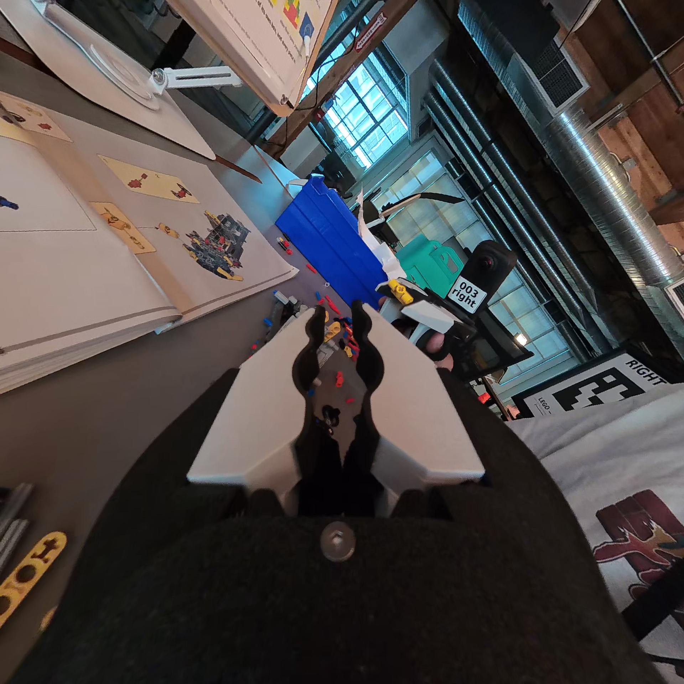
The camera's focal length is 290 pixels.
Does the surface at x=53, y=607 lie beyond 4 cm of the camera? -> yes
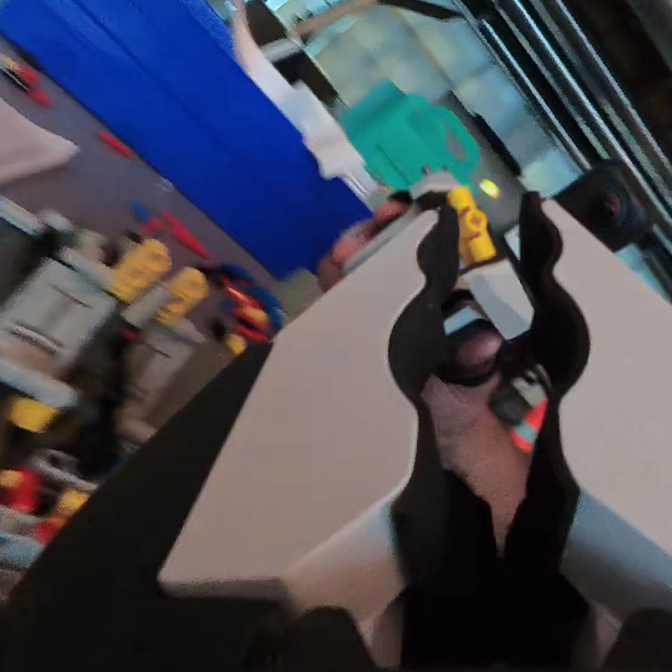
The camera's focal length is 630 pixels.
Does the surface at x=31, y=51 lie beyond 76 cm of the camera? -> no
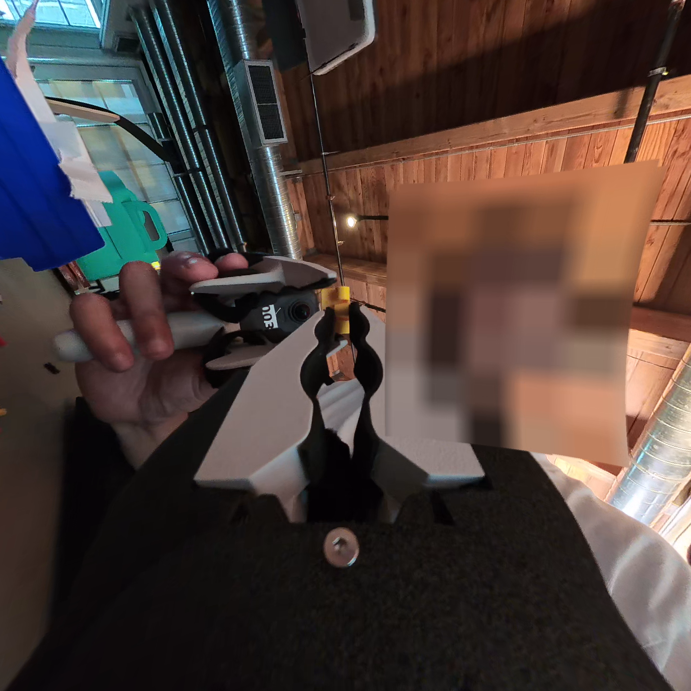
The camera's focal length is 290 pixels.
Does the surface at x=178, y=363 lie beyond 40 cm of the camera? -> no
